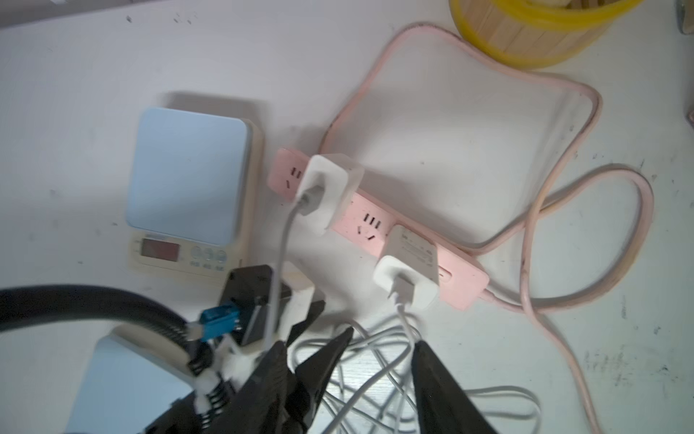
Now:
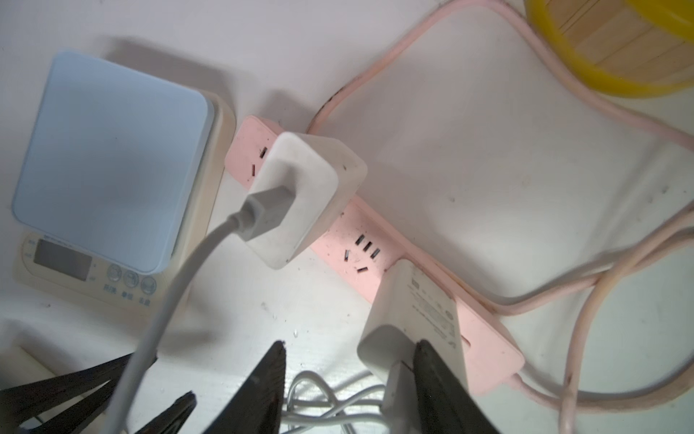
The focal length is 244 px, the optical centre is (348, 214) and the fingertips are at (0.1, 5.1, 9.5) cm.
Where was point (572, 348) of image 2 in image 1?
[523, 255]
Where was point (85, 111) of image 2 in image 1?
[168, 144]
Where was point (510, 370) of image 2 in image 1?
[481, 286]
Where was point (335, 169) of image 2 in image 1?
[345, 171]
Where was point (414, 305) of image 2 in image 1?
[403, 247]
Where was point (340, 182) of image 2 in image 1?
[349, 177]
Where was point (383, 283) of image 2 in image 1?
[385, 243]
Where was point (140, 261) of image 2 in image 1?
[216, 238]
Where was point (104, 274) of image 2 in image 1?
[189, 254]
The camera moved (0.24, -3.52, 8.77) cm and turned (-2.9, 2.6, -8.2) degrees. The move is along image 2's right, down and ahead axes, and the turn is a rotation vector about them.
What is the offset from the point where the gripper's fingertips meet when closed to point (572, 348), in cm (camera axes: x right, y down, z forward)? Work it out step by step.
Same point in image 1: (523, 255)
Lens distortion: small
Corrected for the turn = (523, 255) rotated by (2.9, -2.6, 8.2) degrees = (499, 264)
Shift in y = 264 − 348 = -84 px
Pixels from centre = 264 − 214 = 50 px
Depth = (focal length × move down − pixels from centre × move ahead) ÷ shift = (244 × (-3.52) − 50 × 8.77) ÷ (-84) = (-858.88 − 438.5) ÷ (-84) = -1297.38 ÷ (-84) = 15.4 cm
Right of the camera ≈ 14.2 cm
Down from the camera ≈ 7.9 cm
Offset = (right, down, depth) − fingertips = (14.2, 7.9, 15.4) − (0.1, 5.1, 9.5) = (14.1, 2.8, 5.9) cm
Between the fingers? no
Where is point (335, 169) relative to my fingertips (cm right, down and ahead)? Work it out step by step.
Same point in image 1: (345, 171)
Lens distortion: small, but non-square pixels can throw off triangulation
Depth ≈ 9.8 cm
Right of the camera = (x − centre x) × depth ÷ focal length = (335 − 348) × 9.8 ÷ 244 = -0.5 cm
Down from the camera = (y − centre y) × depth ÷ focal length = (169 − 214) × 9.8 ÷ 244 = -1.8 cm
Offset = (right, down, depth) − fingertips = (-0.5, -1.8, 9.8) − (0.1, 5.1, 9.5) = (-0.6, -6.9, 0.3) cm
Between the fingers? no
